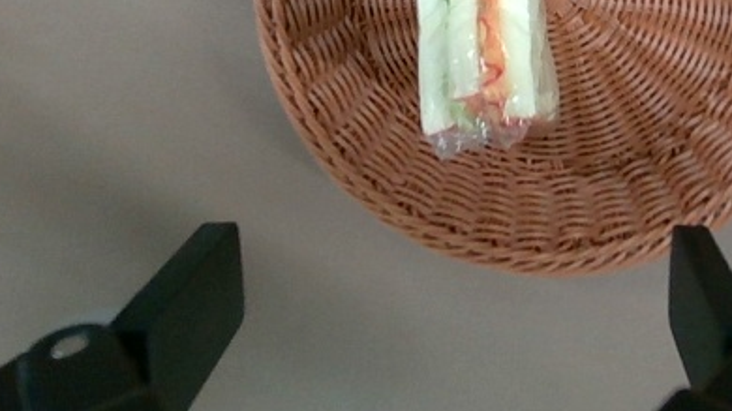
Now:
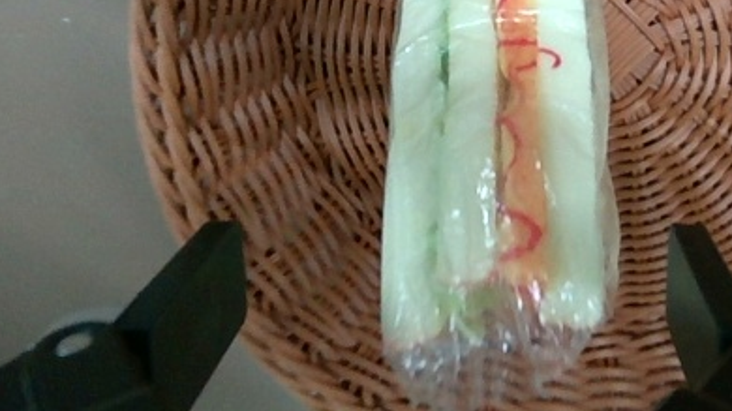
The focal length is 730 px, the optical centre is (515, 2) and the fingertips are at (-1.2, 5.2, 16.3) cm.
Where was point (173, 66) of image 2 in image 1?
[282, 9]
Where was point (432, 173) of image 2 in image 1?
[442, 48]
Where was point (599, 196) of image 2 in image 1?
[536, 57]
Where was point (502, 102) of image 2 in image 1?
[479, 9]
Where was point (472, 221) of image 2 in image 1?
[465, 69]
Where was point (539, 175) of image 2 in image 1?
[499, 43]
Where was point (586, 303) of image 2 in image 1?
[527, 105]
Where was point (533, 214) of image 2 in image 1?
[498, 63]
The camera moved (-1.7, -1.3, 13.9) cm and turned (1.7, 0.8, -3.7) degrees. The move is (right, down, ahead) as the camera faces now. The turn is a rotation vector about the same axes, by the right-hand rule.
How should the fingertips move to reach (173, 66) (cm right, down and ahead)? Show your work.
Same point in image 1: (282, 9)
Lens distortion: small
With the camera's turn undone = (282, 9) rotated by (-1.7, -0.8, 3.7) degrees = (270, 15)
Parallax in x = 270 - 173 = 97 px
Pixels from centre = 270 - 515 = -245 px
Depth = (focal length × move right - pixels from centre × move ahead) / parallax = (730 × (-1.7) - (-245) × 13.9) / 97 = (-1241 - (-3405.5)) / 97 = 2164.5 / 97 = 22.3 cm
Right of the camera = (x - centre x) × depth / focal length = (173 - 515) × 22.3 / 730 = -10.4 cm
Down from the camera = (y - centre y) × depth / focal length = (66 - 2) × 22.3 / 730 = 2.0 cm
From the fingertips = (right, down, depth) - fingertips = (-10.4, 2.0, 22.3) - (-1.2, 5.2, 16.3) = (-9.2, -3.2, 6.0) cm
Between the fingers? no
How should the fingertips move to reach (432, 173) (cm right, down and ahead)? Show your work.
Same point in image 1: (442, 48)
Lens distortion: small
With the camera's turn undone = (442, 48) rotated by (-1.7, -0.8, 3.7) degrees = (428, 65)
Parallax in y = 65 - 173 = -108 px
Pixels from centre = 65 - 2 = 63 px
Depth = (focal length × move down - pixels from centre × move ahead) / parallax = (730 × (-1.3) - 63 × 13.9) / (-108) = (-949 - 875.7) / (-108) = -1824.7 / (-108) = 16.9 cm
Right of the camera = (x - centre x) × depth / focal length = (432 - 515) × 16.9 / 730 = -1.9 cm
Down from the camera = (y - centre y) × depth / focal length = (173 - 2) × 16.9 / 730 = 4.0 cm
From the fingertips = (right, down, depth) - fingertips = (-1.9, 4.0, 16.9) - (-1.2, 5.2, 16.3) = (-0.7, -1.2, 0.6) cm
Between the fingers? maybe
